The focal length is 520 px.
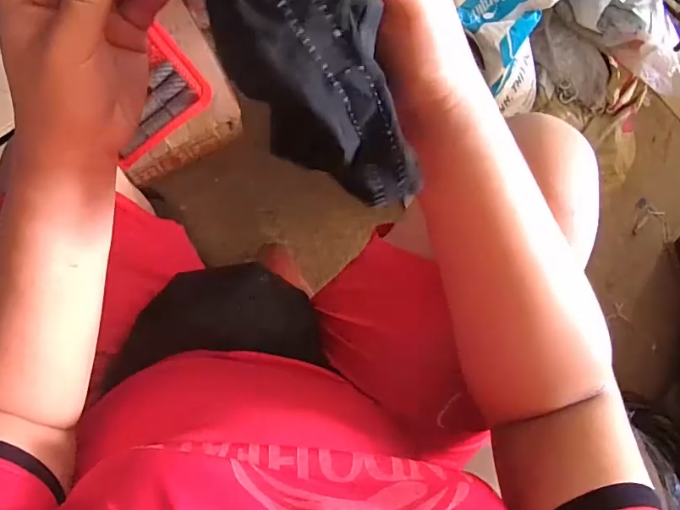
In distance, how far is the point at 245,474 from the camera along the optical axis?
0.874 ft

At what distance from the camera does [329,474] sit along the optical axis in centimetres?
29.3

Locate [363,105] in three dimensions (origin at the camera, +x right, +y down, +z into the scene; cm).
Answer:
(1.1, -5.9, 20.3)

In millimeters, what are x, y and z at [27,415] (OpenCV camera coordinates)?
(-206, 115, 297)

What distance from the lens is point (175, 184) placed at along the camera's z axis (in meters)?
1.042

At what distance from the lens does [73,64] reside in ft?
0.635

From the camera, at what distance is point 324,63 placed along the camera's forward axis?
0.616 feet

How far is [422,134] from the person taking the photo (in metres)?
0.260

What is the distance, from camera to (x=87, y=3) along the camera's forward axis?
18.2cm

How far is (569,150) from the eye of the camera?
371mm

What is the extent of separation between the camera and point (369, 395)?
1.354 ft

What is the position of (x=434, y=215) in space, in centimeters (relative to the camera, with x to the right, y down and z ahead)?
(5.4, -2.2, 29.4)
